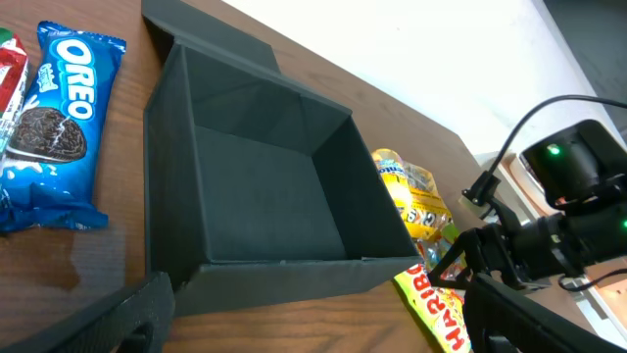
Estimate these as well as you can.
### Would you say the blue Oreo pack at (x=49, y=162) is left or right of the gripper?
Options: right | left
left

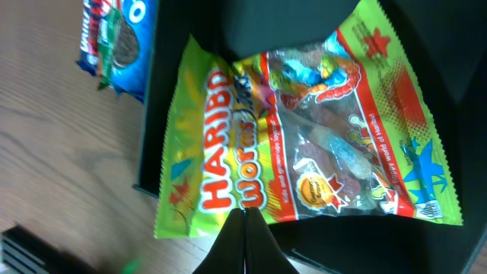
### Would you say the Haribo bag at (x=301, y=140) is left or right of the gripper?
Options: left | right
right

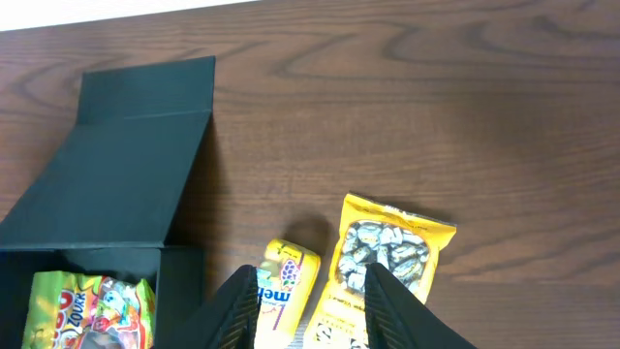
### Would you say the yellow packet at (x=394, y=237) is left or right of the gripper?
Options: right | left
right

